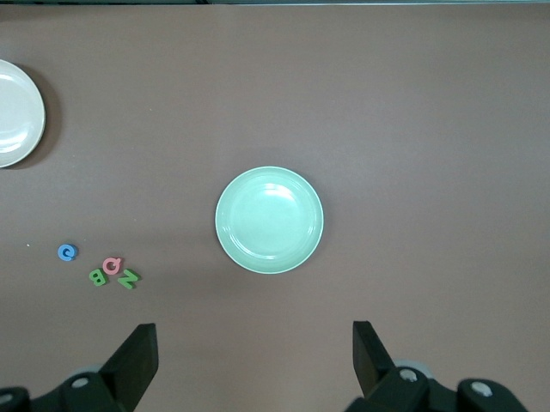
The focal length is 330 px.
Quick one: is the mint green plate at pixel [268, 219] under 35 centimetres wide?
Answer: yes
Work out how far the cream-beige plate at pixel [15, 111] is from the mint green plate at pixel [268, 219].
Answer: 51.4 centimetres
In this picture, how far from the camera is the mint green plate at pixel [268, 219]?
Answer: 63.2 centimetres
